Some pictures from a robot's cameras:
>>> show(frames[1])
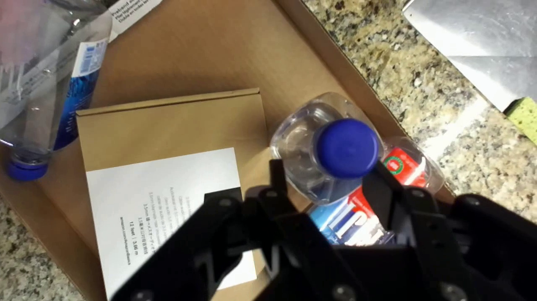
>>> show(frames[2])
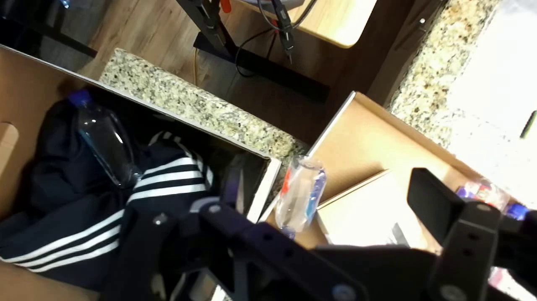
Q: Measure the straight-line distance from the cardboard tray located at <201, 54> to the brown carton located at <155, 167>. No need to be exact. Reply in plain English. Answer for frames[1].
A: approx 0.13m
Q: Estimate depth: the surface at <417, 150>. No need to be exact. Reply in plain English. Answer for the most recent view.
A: The surface at <417, 150> sits about 0.60m away.
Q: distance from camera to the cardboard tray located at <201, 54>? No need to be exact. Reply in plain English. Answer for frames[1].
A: Depth: 0.32m.
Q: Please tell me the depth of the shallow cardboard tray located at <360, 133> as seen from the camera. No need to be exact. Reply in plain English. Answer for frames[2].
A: Roughly 0.61m.
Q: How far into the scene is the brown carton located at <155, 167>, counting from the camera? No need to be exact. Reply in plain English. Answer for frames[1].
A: Estimated at 0.28m.
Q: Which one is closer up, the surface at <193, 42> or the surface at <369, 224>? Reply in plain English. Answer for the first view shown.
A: The surface at <369, 224> is nearer the lens.
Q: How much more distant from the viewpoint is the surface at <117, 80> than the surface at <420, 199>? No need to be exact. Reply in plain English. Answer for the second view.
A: I'd say 0.50m.
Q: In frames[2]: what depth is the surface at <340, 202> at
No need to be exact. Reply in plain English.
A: 0.56m or so.
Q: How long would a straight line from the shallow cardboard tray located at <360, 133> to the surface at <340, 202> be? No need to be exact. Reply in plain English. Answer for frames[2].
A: The distance is about 0.15m.
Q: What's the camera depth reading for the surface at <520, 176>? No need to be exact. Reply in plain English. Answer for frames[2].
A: About 0.59m.
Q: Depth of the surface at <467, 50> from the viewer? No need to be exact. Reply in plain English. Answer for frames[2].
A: 0.60m from the camera.
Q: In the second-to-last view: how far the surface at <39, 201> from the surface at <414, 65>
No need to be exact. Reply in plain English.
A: Straight line: 0.41m.
